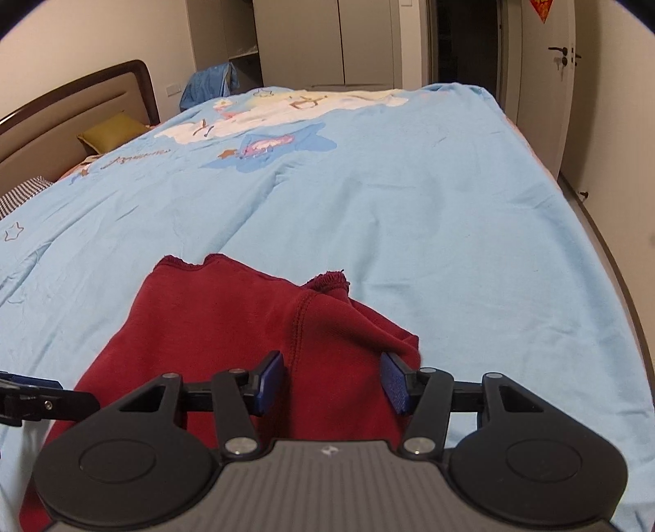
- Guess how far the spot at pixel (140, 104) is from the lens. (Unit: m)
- 1.574 meters
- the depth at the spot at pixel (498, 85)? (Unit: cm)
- 267.7 centimeters
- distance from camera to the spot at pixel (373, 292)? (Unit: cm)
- 24.2 centimeters
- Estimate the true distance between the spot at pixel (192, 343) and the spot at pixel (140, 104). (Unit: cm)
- 231.4 centimeters
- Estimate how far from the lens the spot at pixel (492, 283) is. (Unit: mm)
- 228 millimeters
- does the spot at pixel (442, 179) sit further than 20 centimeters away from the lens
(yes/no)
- Yes
